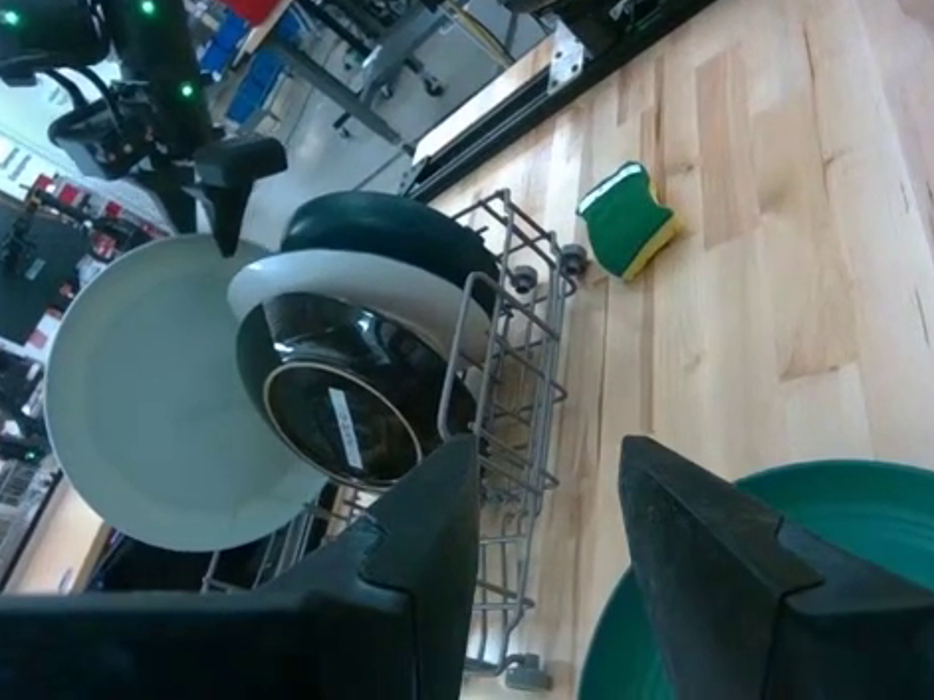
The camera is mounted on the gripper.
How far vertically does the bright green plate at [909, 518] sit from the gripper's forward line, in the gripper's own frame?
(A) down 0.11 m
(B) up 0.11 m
A
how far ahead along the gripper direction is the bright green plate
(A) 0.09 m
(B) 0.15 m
B
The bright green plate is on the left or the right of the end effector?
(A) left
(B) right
B
